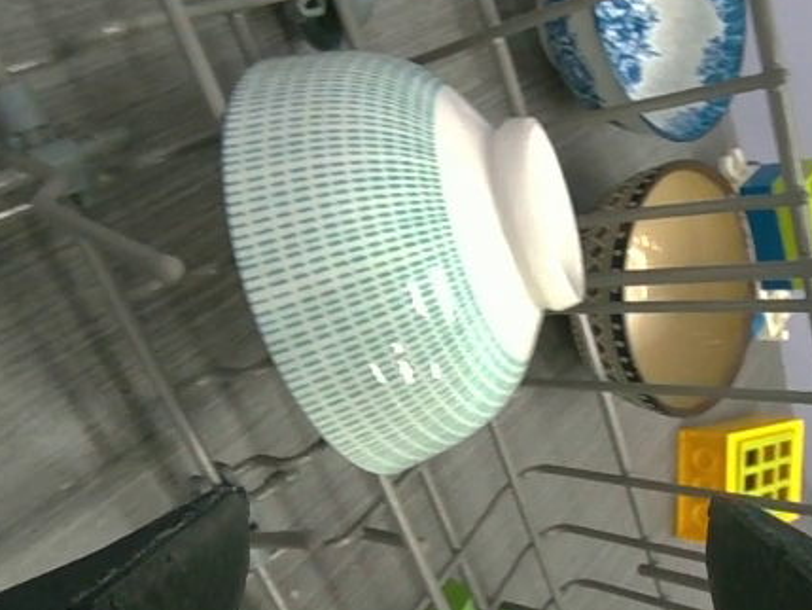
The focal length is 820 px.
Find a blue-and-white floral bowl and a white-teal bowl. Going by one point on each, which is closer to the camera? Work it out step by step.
Blue-and-white floral bowl: pixel (652, 44), depth ≈ 38.7 cm
White-teal bowl: pixel (402, 224), depth ≈ 17.5 cm
Depths: 17.5 < 38.7
Closer: white-teal bowl
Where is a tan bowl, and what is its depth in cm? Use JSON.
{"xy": [657, 347], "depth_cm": 34.5}
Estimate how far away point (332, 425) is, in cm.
18.4
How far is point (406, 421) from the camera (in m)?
0.190
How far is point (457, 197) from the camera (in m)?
0.182
